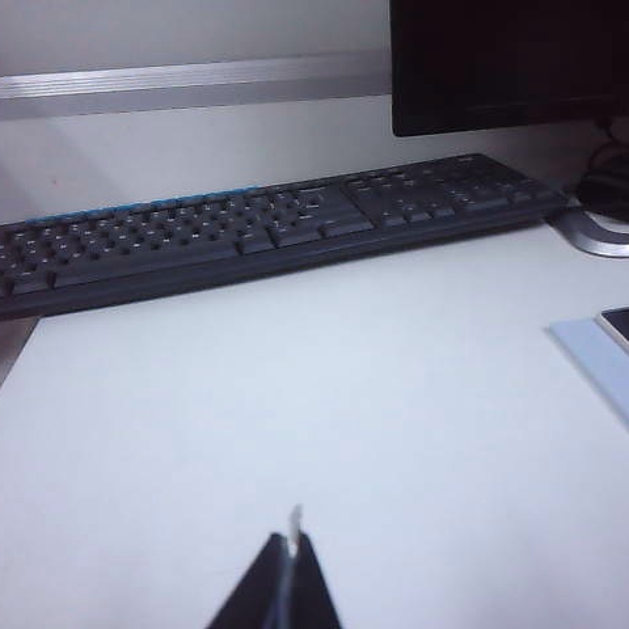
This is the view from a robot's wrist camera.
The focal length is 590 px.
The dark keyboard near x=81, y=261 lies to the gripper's left.
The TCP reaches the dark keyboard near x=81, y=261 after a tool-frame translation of 154 mm left, 65 mm down and 263 mm forward.
